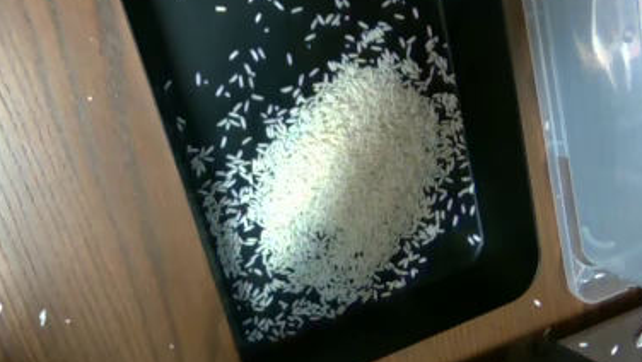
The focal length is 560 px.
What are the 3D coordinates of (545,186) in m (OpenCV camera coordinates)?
(0.145, 0.004, 0.385)

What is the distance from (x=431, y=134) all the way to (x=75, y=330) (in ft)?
0.78

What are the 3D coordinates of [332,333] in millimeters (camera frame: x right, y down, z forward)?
(6, 95, 350)

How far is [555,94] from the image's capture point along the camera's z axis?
1.196 ft

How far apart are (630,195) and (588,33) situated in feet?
0.31

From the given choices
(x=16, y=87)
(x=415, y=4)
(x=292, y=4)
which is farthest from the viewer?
(x=415, y=4)

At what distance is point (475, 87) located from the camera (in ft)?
1.10

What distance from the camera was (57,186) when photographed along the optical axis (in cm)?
27.7

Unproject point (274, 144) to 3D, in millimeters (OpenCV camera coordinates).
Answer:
(-27, -21, 311)

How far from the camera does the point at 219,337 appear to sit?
32.9 cm

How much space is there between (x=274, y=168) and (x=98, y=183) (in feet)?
0.32

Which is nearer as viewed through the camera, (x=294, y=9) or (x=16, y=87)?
(x=16, y=87)

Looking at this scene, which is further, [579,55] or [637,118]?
[579,55]

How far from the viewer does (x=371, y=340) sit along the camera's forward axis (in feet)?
1.15

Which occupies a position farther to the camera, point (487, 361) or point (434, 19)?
point (487, 361)

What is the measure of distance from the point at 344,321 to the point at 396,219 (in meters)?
0.07

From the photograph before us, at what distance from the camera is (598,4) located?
313 millimetres

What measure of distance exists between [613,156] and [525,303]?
12.0 centimetres

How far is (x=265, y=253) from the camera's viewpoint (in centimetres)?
32.5

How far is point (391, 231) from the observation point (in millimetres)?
351

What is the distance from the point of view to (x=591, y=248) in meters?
0.40

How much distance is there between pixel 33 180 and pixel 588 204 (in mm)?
337

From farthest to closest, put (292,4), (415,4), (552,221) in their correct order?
(552,221) > (415,4) > (292,4)
